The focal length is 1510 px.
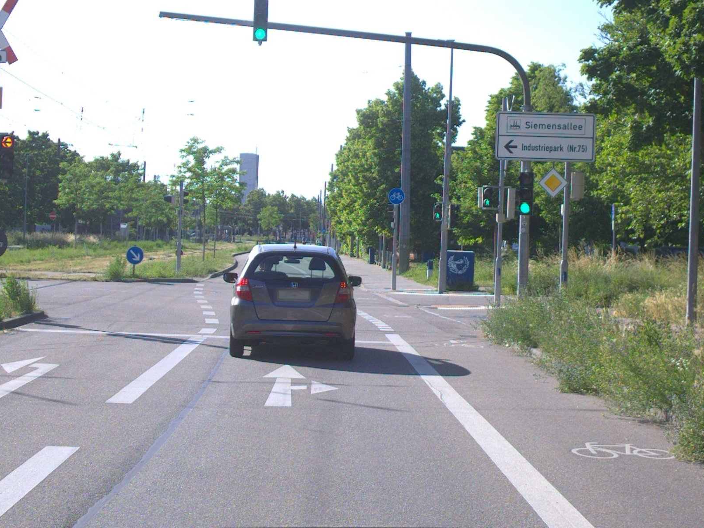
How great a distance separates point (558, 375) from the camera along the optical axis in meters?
18.7

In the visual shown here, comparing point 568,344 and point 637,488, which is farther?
point 568,344

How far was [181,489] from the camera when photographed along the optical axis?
31.0ft

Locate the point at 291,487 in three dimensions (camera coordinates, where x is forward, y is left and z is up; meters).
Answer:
(9.54, 0.39, -1.40)

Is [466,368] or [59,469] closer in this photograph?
[59,469]

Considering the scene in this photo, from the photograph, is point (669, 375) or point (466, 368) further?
point (466, 368)

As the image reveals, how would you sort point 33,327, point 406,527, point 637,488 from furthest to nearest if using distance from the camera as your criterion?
point 33,327 → point 637,488 → point 406,527

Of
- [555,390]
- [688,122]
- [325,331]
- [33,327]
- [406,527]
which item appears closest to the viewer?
[406,527]

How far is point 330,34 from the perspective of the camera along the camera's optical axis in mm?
28357

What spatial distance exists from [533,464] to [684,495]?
4.82 ft

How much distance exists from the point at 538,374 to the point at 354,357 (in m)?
2.38

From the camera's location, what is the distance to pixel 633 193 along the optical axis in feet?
203

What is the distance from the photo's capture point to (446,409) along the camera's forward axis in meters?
14.4

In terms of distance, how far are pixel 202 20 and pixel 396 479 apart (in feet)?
64.0

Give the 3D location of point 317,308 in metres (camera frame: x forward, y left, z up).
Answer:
(18.97, 0.44, -0.55)

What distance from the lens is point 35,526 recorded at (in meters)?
8.09

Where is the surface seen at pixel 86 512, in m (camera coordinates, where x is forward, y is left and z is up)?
(8.65, 1.53, -1.42)

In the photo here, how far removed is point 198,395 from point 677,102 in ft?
56.0

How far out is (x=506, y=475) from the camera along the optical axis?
10.2m

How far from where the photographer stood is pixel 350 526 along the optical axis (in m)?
8.31

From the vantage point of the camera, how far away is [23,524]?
26.7 feet

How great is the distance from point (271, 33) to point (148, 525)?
67.6ft

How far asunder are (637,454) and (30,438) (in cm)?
462
